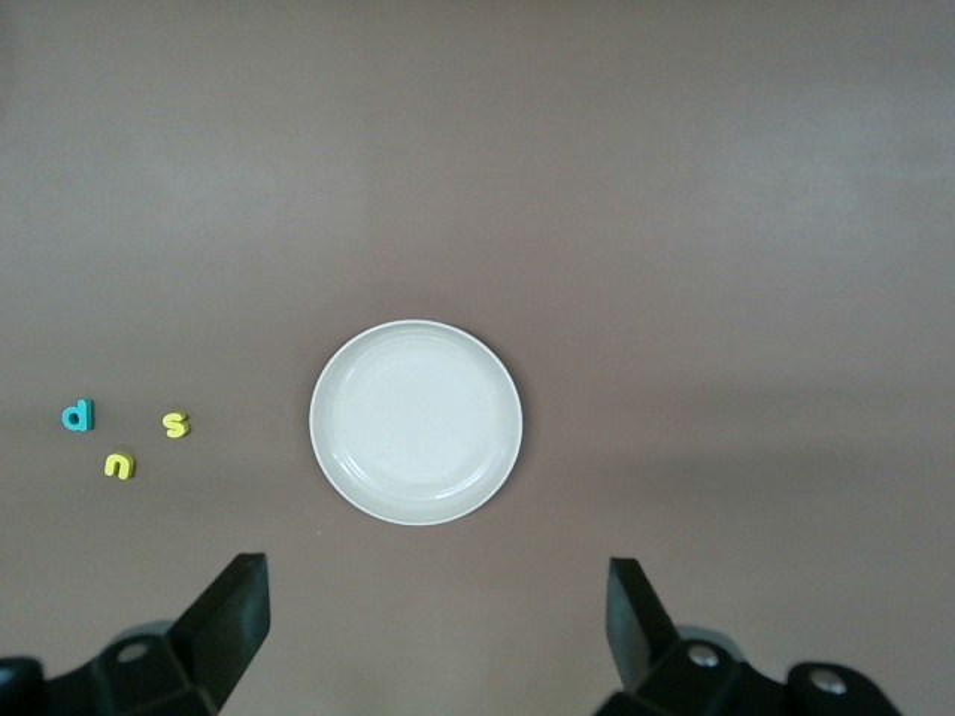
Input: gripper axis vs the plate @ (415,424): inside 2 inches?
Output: no
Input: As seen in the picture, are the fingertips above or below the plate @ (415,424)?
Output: below
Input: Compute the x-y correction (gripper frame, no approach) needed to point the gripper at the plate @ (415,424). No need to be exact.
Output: left: 2 inches, then down: 2 inches
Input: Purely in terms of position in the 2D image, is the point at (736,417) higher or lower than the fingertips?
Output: higher
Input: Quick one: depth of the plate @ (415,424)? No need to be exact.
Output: around 22 inches
